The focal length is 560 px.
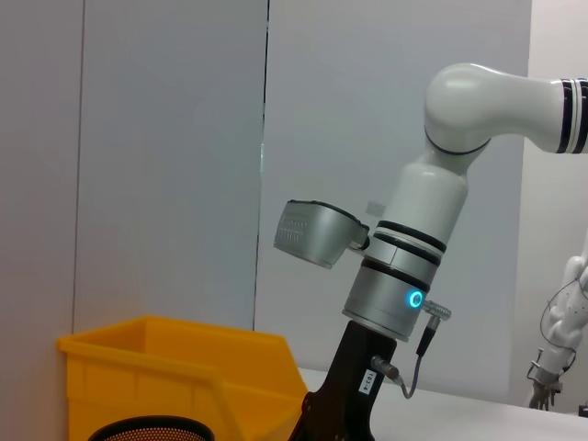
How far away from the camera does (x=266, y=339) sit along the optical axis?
61.1cm

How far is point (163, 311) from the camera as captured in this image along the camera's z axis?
70.4 cm

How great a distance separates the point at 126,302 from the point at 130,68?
0.261 metres

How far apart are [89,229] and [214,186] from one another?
264mm

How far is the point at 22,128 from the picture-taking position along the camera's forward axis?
0.486 m

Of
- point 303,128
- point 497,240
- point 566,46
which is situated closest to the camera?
point 497,240

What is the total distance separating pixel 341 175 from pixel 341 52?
19.4 centimetres

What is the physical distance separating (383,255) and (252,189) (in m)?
0.484

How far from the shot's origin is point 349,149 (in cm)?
89.6

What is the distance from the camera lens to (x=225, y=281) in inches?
33.90

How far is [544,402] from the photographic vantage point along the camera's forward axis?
2028 millimetres

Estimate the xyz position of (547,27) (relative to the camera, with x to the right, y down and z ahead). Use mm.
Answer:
(1089, -826, 2379)

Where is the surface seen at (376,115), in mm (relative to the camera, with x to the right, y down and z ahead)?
(138, -169, 879)

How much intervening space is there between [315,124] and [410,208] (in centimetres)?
46.2

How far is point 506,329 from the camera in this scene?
2.685ft

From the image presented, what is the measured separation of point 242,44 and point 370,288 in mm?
529

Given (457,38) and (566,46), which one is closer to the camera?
(457,38)

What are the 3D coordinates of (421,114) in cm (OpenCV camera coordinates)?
(20.2, -16.5, 85.3)

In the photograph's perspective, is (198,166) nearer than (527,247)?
Yes

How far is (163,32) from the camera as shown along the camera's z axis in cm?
67.4

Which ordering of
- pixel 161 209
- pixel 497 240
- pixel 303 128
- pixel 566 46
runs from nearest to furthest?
pixel 161 209 → pixel 497 240 → pixel 303 128 → pixel 566 46

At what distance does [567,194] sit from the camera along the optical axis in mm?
2382

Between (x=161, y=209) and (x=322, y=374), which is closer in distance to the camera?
(x=161, y=209)
